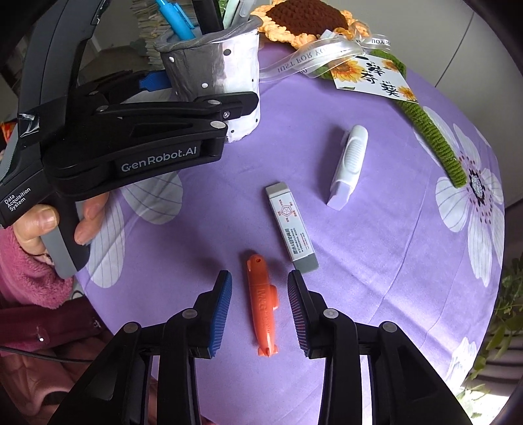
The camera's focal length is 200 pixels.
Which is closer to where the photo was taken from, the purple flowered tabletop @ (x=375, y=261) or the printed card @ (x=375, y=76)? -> The purple flowered tabletop
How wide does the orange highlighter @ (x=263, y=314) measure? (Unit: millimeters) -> 18 millimeters
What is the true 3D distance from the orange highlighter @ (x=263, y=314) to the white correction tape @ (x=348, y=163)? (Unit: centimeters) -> 11.5 centimeters
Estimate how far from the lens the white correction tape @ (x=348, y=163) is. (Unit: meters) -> 0.128 meters
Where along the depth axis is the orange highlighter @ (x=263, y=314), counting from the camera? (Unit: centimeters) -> 11.5 centimeters
